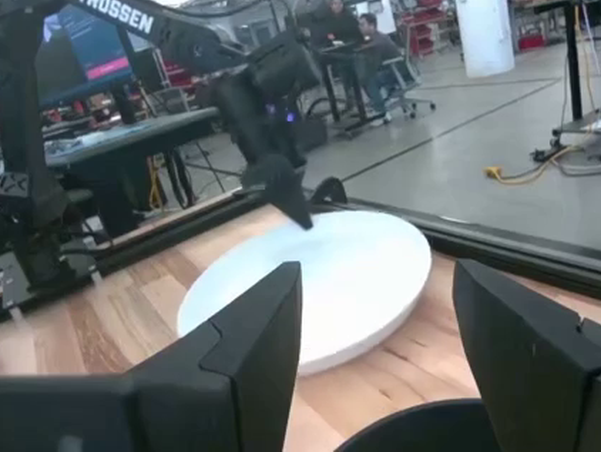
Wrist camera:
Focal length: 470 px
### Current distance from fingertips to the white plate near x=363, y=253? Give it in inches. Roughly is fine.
16 in

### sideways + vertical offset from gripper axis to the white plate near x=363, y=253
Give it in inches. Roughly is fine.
1 in right and 7 in down

